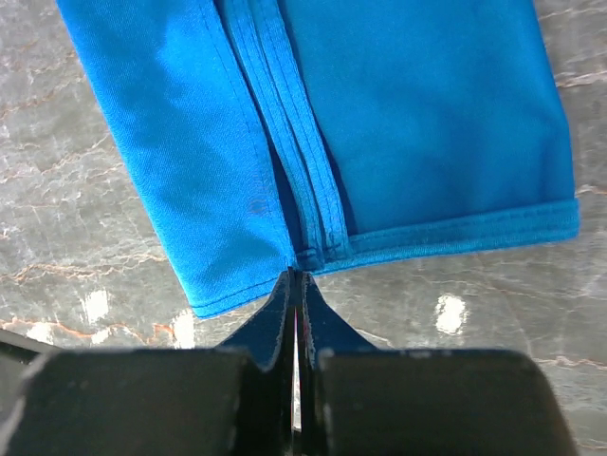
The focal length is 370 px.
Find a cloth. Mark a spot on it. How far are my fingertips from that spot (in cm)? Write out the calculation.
Where the fingertips would meet: at (297, 281), depth ≈ 14.9 cm
Cloth: at (319, 137), depth ≈ 14.1 cm
Forward = object depth - fingertip depth = 14.1 - 14.9 = -0.8 cm
Right of the fingertips ≈ 0.9 cm
Down from the fingertips ≈ -5.6 cm
Distance = √(forward² + right² + down²) = √((-0.8)² + 0.9² + (-5.6)²) = 5.7 cm
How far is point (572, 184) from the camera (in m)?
0.122
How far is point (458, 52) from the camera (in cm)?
12.2
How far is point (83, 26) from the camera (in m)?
0.149
